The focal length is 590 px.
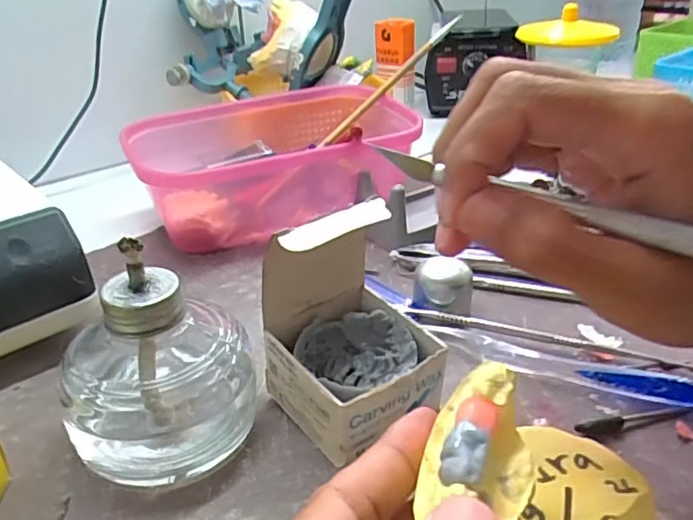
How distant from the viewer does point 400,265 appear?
0.361 m

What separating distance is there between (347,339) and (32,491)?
0.137 m

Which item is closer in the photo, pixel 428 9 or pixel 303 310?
pixel 303 310

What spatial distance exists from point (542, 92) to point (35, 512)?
0.729ft

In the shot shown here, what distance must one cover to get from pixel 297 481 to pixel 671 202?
15.7 centimetres

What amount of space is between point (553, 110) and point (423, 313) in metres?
0.152

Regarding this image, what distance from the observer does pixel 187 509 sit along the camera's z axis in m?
0.213

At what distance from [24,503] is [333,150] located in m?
0.248

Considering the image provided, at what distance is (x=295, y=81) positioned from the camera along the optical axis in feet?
1.625

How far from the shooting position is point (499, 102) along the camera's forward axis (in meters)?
0.169

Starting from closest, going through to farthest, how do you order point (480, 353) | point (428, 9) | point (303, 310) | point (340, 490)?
1. point (340, 490)
2. point (303, 310)
3. point (480, 353)
4. point (428, 9)

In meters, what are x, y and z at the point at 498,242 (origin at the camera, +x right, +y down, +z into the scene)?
(0.045, -0.005, 0.176)

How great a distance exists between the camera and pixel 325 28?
0.481 meters

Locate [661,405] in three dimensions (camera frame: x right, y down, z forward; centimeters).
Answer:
(13.2, 6.1, 25.3)

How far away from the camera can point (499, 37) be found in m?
0.597

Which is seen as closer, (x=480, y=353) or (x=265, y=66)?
(x=480, y=353)

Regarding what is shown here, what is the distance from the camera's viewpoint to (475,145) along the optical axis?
0.172m

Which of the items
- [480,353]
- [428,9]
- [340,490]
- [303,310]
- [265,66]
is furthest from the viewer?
[428,9]

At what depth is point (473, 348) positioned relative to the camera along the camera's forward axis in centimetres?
28.0

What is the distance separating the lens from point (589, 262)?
0.167 metres

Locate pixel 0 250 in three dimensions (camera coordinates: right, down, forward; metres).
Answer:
(-0.157, -0.004, 0.265)

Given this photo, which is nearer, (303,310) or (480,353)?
(303,310)
